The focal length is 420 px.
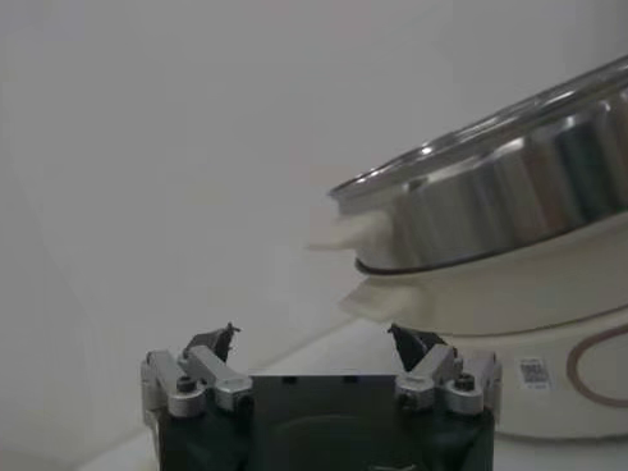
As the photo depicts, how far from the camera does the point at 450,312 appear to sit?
0.285 metres

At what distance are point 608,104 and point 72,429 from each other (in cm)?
71.7

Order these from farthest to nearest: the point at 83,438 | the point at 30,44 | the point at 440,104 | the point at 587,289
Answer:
the point at 440,104 > the point at 83,438 > the point at 30,44 > the point at 587,289

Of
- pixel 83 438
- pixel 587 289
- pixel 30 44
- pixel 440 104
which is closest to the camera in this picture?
pixel 587 289

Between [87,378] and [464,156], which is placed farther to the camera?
[87,378]

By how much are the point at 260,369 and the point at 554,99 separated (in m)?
0.549

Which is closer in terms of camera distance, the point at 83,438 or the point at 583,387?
the point at 583,387

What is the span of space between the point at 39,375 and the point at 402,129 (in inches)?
25.94

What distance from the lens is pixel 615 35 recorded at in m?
0.788

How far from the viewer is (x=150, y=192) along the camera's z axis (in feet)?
1.932

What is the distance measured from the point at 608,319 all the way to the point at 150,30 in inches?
23.91

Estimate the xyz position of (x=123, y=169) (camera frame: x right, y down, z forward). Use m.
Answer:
(-0.268, -0.092, 0.576)

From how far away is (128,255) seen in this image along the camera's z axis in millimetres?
589

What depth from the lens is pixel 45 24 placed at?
52.8cm

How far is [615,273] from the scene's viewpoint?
24.1cm

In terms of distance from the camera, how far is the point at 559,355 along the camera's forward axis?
0.253 metres

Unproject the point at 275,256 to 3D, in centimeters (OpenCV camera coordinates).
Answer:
(-6.0, 3.3, 64.8)

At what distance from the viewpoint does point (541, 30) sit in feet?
2.450

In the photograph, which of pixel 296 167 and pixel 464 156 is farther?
pixel 296 167

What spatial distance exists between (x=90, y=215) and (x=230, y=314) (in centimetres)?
24.7

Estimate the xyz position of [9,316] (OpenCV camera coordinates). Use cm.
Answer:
(-42.1, 11.2, 55.3)

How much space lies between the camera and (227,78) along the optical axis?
0.605 metres

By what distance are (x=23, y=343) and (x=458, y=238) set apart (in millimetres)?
597
